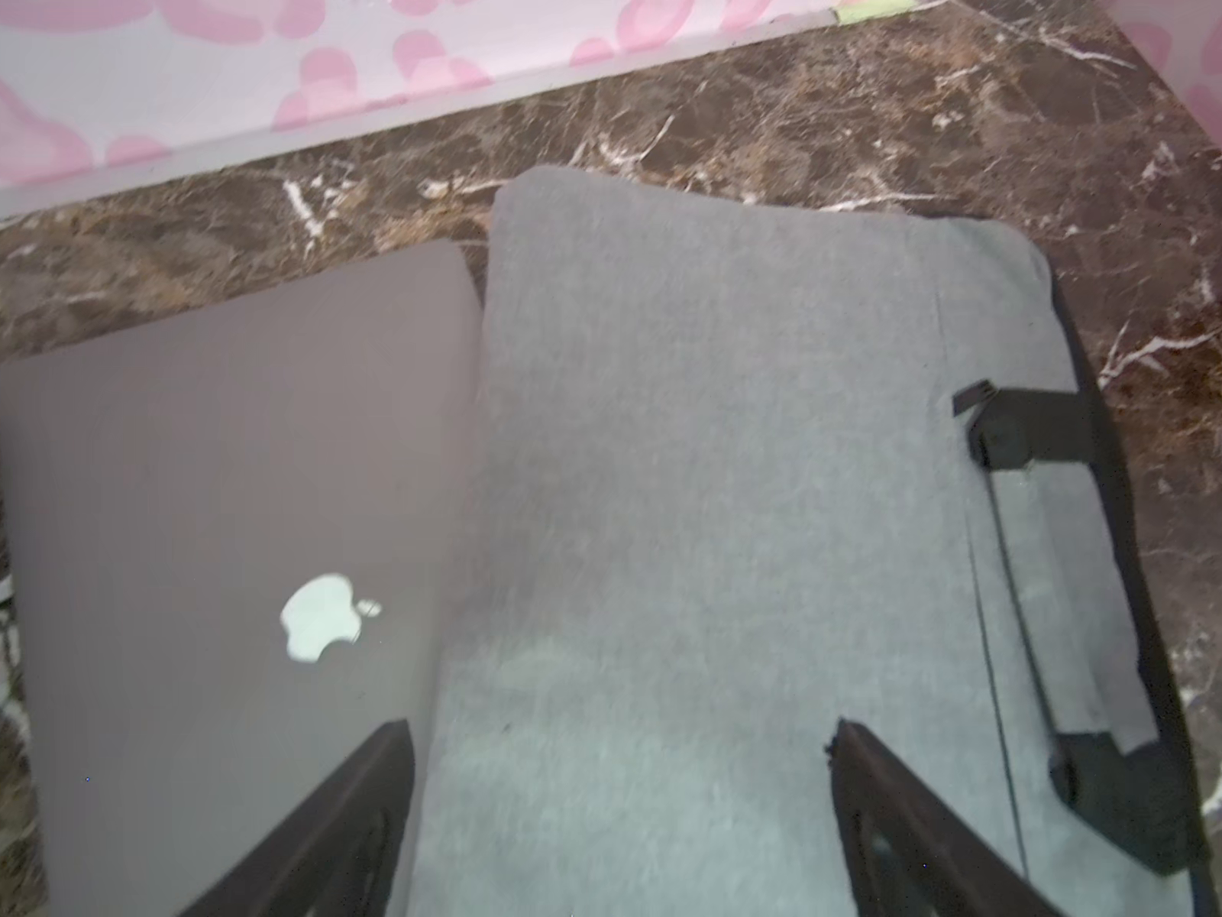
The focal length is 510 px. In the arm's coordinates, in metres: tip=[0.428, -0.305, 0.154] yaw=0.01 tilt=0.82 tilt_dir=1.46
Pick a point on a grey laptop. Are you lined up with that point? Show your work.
Grey laptop: at (236, 450)
Going straight down, the gripper lands at: (583, 694)
Error right in the image ≈ -0.159 m
Error up in the image ≈ 0.098 m
Image right, in the arm's axes = (cos(yaw), sin(yaw)) = (cos(0.01), sin(0.01)) = (1.000, 0.010)
Image up, in the arm's axes = (-sin(yaw), cos(yaw)) = (-0.010, 1.000)
Move = error right × image right + error up × image up = -0.159 × (1.000, 0.010) + 0.098 × (-0.010, 1.000) = (-0.160, 0.096) m
Target = tip + move = (0.428, -0.305) + (-0.160, 0.096) = (0.268, -0.209) m
Length of the move = √((-0.160)² + 0.096²) = 0.187 m
Lined up (within 0.02 m)? 0.187 ≥ 0.02, so no
